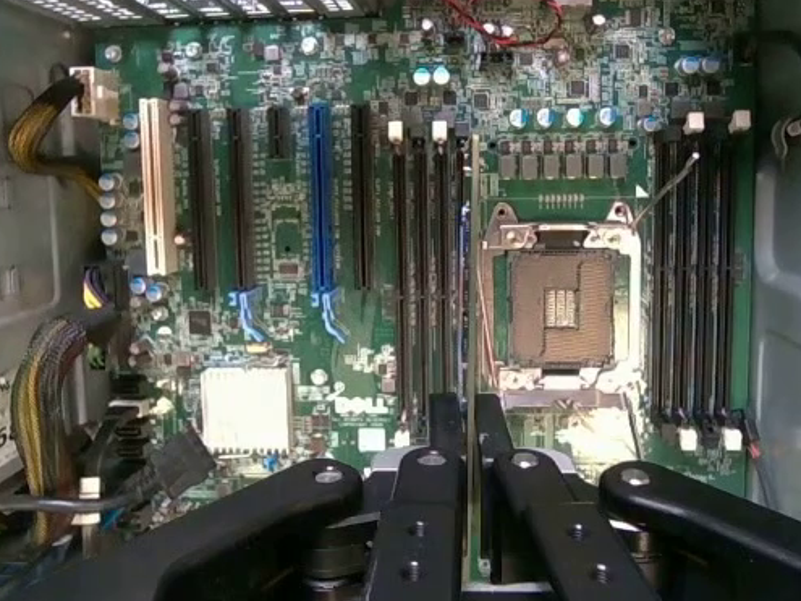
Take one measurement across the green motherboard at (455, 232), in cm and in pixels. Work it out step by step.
Physical span: about 31.4 cm
Edge pixels: (108, 242), (750, 224)
Span in the image = sqrt((750 - 108)^2 + (242 - 224)^2) = 642 px
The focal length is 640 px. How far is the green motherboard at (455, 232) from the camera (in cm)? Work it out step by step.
Depth = focal length * physical span / span in the image = 640 * 31.4 / 642 = 31.3 cm
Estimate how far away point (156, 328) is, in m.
0.329
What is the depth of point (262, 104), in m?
0.316
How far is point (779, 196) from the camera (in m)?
0.285
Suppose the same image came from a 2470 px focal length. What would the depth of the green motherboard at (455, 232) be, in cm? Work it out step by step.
Depth = focal length * physical span / span in the image = 2470 * 31.4 / 642 = 120.8 cm
